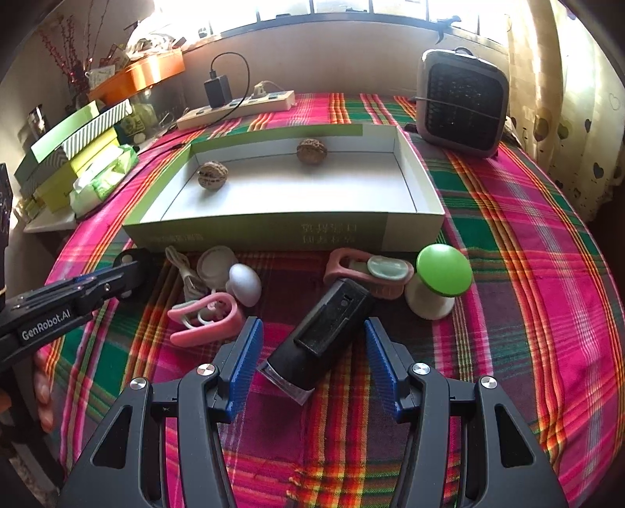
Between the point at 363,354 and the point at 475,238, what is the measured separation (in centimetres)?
12.9

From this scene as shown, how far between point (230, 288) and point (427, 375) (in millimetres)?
106

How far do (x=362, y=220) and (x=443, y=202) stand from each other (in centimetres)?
10.5

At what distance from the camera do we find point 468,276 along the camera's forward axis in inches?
4.17

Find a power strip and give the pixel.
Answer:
(240, 111)

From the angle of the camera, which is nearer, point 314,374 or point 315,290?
point 314,374

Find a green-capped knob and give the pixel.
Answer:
(443, 274)

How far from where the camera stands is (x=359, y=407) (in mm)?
101

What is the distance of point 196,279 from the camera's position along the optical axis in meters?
0.142

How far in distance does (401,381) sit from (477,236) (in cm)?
15.0

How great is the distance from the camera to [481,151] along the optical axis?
218 mm

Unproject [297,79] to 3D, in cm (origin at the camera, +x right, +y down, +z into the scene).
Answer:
(-3.2, -46.1, 47.8)

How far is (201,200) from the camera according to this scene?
215 millimetres

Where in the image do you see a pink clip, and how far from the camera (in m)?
(207, 321), 0.125 m

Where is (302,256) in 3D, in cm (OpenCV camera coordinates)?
(-0.5, -0.4, 16.2)

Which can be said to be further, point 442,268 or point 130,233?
point 130,233

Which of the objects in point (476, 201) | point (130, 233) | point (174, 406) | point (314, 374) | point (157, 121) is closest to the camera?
point (174, 406)

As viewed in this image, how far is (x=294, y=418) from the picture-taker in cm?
10.1

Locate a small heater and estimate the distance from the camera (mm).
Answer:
(463, 106), 191 mm

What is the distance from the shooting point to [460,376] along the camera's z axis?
0.102m

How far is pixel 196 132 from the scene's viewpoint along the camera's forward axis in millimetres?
383
